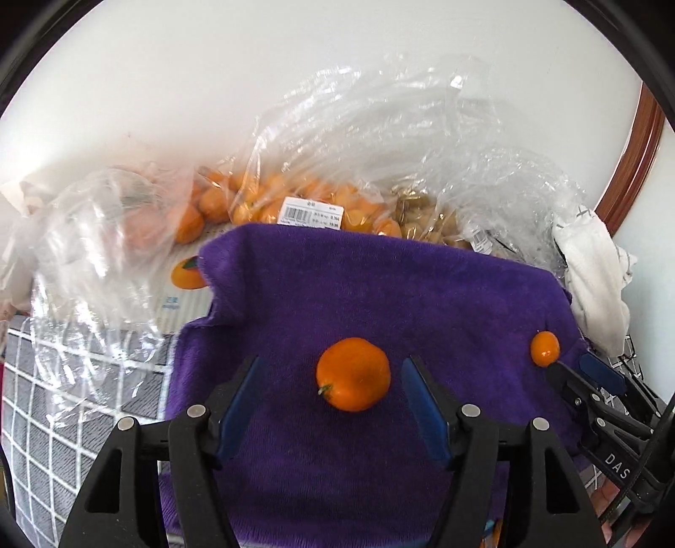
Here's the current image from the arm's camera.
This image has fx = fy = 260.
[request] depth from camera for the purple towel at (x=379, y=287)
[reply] 20.9 cm
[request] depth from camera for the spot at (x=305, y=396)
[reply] 15.1 cm
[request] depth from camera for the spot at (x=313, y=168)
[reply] 23.2 cm
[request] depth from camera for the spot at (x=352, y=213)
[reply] 22.3 cm
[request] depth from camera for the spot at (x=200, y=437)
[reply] 6.1 cm
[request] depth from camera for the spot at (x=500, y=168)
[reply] 23.1 cm
